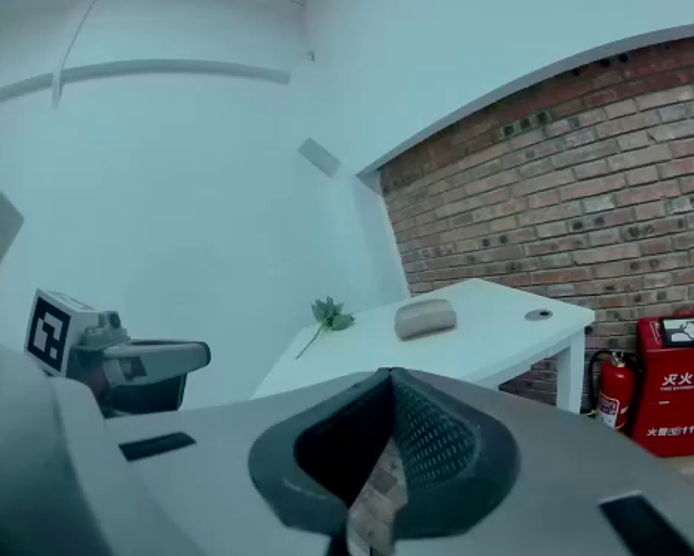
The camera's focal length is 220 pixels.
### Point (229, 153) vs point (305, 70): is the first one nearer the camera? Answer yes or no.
Yes.

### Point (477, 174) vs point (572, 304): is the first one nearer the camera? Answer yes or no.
No.

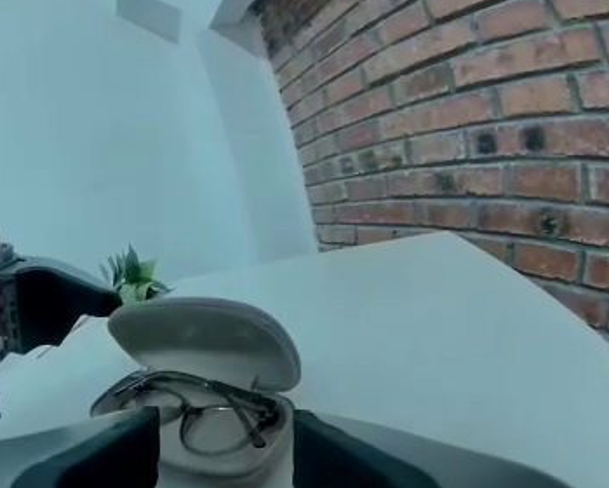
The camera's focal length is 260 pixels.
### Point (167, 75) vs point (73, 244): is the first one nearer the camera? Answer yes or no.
No.

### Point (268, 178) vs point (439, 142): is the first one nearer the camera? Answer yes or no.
No.

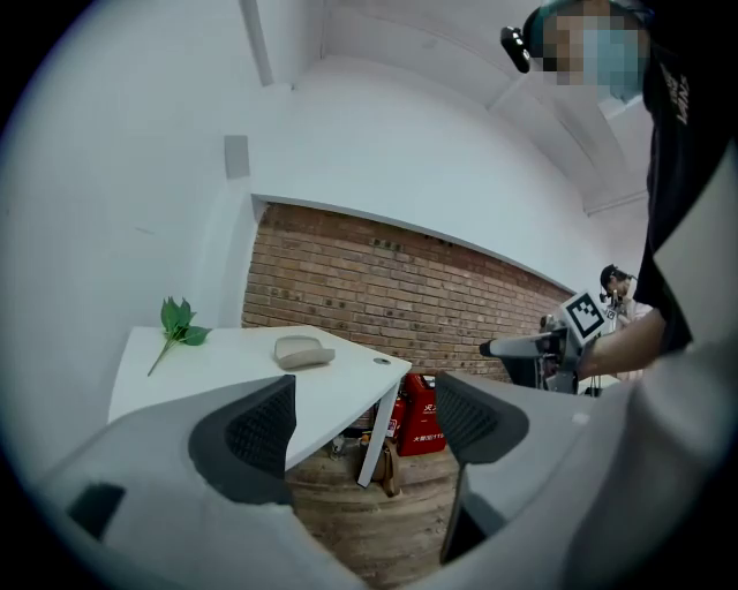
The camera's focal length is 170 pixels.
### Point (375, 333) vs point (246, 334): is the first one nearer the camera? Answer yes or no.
No.

